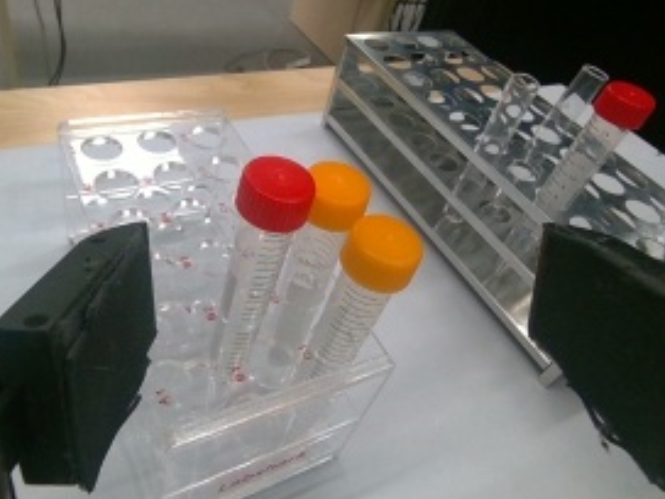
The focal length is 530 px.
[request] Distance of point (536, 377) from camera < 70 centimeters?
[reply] Yes.
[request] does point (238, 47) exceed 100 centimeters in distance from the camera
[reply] Yes.
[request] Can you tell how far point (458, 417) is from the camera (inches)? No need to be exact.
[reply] Estimated at 10 inches.
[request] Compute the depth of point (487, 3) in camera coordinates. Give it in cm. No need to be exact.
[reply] Somewhere near 141 centimeters.
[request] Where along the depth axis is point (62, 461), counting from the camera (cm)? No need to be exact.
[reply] Looks like 6 centimeters.
